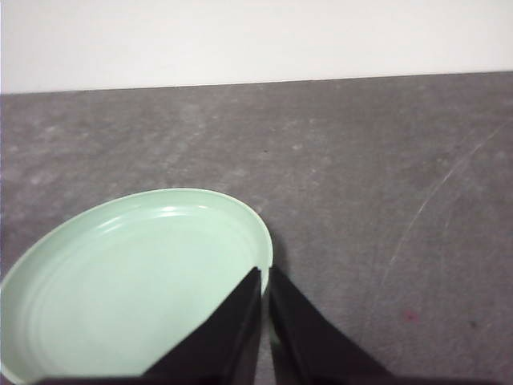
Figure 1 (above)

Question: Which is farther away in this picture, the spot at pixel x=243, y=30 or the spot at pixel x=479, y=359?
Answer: the spot at pixel x=243, y=30

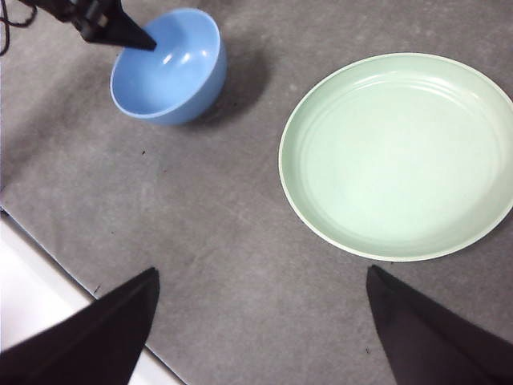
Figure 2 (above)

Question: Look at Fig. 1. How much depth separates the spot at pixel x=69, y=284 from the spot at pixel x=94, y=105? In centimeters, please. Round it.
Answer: 38 centimeters

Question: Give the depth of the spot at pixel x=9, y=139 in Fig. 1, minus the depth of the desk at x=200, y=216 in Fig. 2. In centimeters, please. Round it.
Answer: 20 centimeters

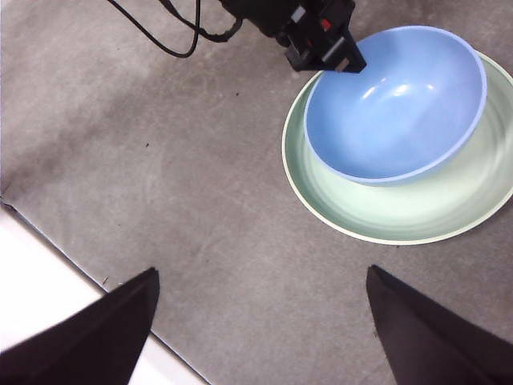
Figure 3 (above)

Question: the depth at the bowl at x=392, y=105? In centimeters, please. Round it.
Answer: 33 centimeters

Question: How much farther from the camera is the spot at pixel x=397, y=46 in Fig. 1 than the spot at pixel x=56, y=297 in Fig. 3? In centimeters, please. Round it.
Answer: 24 centimeters

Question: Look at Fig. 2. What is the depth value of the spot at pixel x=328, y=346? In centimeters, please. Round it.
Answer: 29 centimeters

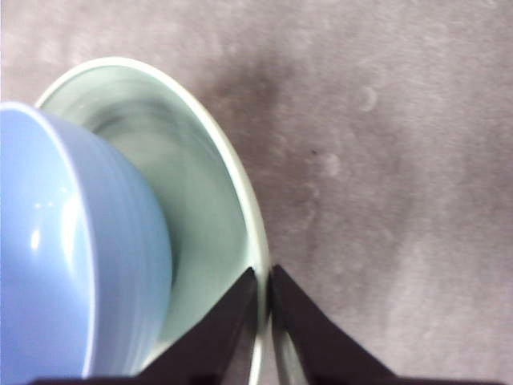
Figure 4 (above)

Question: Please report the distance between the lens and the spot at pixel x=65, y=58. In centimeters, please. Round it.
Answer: 38 centimeters

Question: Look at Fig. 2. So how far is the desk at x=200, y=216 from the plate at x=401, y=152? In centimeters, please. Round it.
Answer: 20 centimeters

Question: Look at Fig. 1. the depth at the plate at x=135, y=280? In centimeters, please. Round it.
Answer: 29 centimeters

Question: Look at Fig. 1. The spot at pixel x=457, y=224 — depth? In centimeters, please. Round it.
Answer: 31 centimeters

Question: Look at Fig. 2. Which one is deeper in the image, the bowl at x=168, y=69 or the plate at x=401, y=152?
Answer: the bowl

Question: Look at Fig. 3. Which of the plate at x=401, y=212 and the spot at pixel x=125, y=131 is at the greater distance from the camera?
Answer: the spot at pixel x=125, y=131

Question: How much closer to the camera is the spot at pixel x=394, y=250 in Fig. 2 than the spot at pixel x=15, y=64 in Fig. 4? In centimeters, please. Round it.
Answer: 14 centimeters

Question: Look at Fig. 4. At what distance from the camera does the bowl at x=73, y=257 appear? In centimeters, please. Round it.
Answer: 18 centimeters

